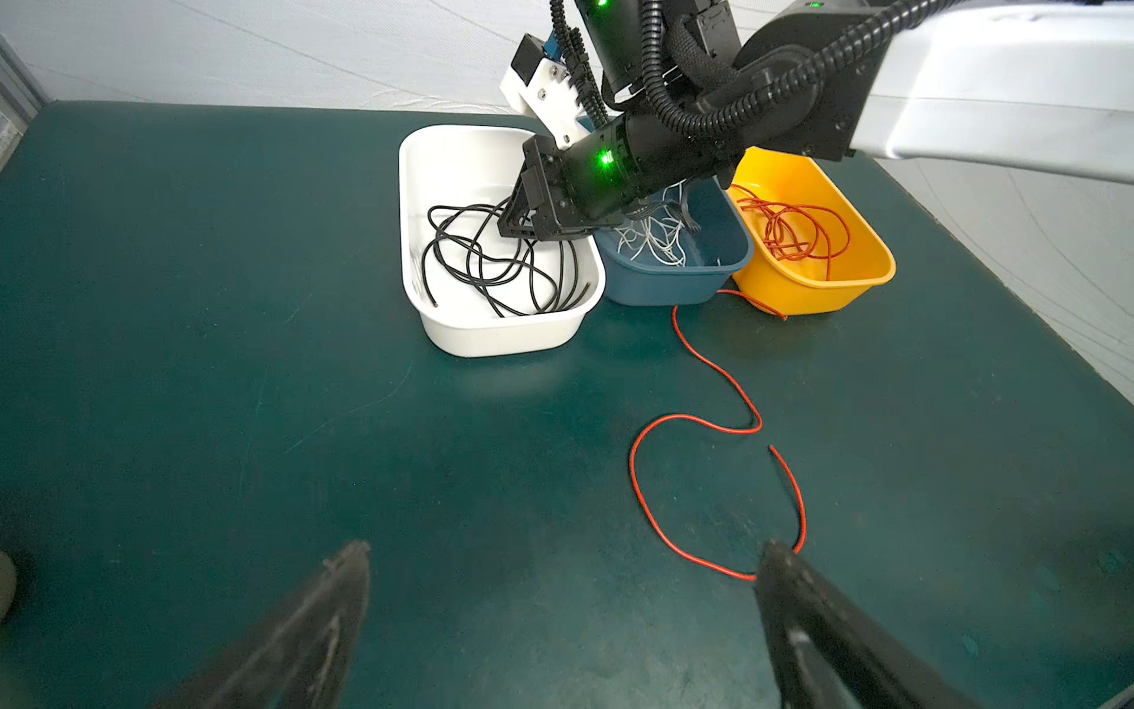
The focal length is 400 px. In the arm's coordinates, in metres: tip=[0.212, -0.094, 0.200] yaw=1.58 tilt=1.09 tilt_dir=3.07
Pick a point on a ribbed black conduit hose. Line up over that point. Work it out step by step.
Ribbed black conduit hose: at (824, 67)
Where the gripper would land: (505, 617)
Error right in the picture ≈ 0.107 m
Error up in the picture ≈ 0.170 m
Picture right, in the arm's axes = (cos(yaw), sin(yaw)) = (cos(1.58), sin(1.58)) = (-0.009, 1.000)
Picture up, in the arm's axes = (-sin(yaw), cos(yaw)) = (-1.000, -0.009)
Move = error right × picture right + error up × picture up = 0.107 × (-0.009, 1.000) + 0.170 × (-1.000, -0.009) = (-0.171, 0.105) m
Target = tip + move = (0.212, -0.094) + (-0.171, 0.105) = (0.041, 0.011) m
Length of the move = √((-0.171)² + 0.105²) = 0.201 m
Lined up before the move (within 0.02 m)? 0.201 ≥ 0.02, so no
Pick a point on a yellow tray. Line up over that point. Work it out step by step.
Yellow tray: at (793, 286)
Where the gripper would land: (505, 617)
Error right in the picture ≈ 0.262 m
Error up in the picture ≈ 0.255 m
Picture right, in the arm's axes = (cos(yaw), sin(yaw)) = (cos(1.58), sin(1.58)) = (-0.009, 1.000)
Picture up, in the arm's axes = (-sin(yaw), cos(yaw)) = (-1.000, -0.009)
Move = error right × picture right + error up × picture up = 0.262 × (-0.009, 1.000) + 0.255 × (-1.000, -0.009) = (-0.257, 0.260) m
Target = tip + move = (0.212, -0.094) + (-0.257, 0.260) = (-0.045, 0.166) m
Length of the move = √((-0.257)² + 0.260²) = 0.366 m
Lined up before the move (within 0.02 m)? 0.366 ≥ 0.02, so no
